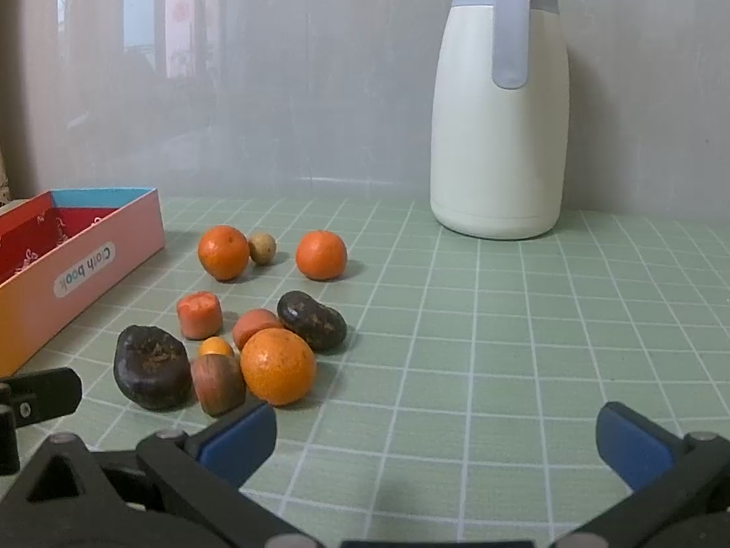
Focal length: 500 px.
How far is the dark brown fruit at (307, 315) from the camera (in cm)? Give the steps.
True span: about 4.3 cm
Opposite edges: (282, 296), (341, 343)
Span in pixels = sqrt((341 - 282)^2 + (343 - 296)^2) = 75 px
Depth = focal length * true span / span in pixels = 500 * 4.3 / 75 = 28.7 cm
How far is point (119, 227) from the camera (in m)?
0.343
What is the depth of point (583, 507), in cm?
18.7
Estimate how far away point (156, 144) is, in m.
0.574
